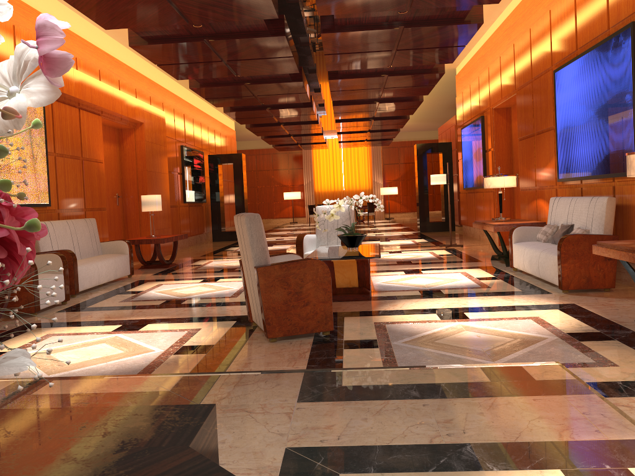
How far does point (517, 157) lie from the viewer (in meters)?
10.2

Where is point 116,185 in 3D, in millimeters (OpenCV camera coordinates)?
(-3906, -592, 10700)

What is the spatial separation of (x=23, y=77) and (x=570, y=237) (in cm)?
567

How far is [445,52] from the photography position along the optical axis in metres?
8.68

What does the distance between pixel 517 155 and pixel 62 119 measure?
7748 millimetres

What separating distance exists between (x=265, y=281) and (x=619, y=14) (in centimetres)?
450

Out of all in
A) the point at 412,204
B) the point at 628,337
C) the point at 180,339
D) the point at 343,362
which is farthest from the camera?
the point at 412,204

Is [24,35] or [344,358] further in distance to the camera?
[24,35]

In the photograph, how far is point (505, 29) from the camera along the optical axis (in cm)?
945

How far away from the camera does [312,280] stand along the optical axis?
4109 millimetres

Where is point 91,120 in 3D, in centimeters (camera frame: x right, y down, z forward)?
(-367, -155, 893)

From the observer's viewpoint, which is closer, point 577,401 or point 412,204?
point 577,401

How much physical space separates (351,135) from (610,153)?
13.9 m

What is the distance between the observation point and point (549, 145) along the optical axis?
7.59 m

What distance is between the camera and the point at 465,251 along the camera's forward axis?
9.77m

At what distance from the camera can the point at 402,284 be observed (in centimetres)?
651

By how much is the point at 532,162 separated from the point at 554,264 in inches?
123

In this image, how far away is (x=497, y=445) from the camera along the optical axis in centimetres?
63

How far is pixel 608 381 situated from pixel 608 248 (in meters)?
1.50

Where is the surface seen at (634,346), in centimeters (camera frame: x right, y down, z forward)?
(204, 84, 354)

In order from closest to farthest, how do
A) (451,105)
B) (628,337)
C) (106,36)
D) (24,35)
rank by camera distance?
(628,337) → (24,35) → (106,36) → (451,105)

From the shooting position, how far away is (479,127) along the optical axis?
442 inches

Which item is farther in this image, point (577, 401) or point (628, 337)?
point (628, 337)
